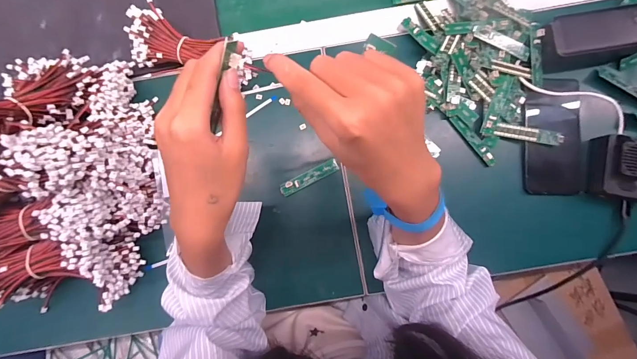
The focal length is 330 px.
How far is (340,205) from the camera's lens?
17.74 inches

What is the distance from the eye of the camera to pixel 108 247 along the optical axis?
40.7 cm

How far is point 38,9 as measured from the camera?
18.19 inches

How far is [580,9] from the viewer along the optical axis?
421 millimetres

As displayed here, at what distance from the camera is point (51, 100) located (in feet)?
1.250

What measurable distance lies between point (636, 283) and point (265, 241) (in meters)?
1.447

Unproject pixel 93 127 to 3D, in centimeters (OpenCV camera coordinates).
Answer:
(-26.0, -6.0, 36.9)

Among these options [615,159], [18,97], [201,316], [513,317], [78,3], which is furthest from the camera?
[513,317]

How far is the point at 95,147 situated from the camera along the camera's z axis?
364 millimetres

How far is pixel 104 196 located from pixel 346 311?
15.38 inches

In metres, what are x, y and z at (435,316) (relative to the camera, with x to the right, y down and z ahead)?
(0.120, 0.141, 0.341)

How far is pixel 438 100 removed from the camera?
1.473 ft

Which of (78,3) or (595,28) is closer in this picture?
(595,28)

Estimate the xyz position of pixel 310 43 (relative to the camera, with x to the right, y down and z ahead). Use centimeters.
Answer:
(-1.3, -19.8, 47.5)

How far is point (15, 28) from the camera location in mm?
458

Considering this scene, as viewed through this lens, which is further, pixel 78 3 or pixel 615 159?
pixel 78 3

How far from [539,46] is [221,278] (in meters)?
0.475

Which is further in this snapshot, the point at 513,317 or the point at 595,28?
the point at 513,317

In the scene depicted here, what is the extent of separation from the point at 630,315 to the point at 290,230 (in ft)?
4.211

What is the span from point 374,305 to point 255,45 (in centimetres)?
41.2

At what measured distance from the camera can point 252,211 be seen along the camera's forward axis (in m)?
0.401

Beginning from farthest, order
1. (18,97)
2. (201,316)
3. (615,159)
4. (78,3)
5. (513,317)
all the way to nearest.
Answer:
(513,317), (78,3), (615,159), (18,97), (201,316)

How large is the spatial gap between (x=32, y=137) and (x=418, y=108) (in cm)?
37.3
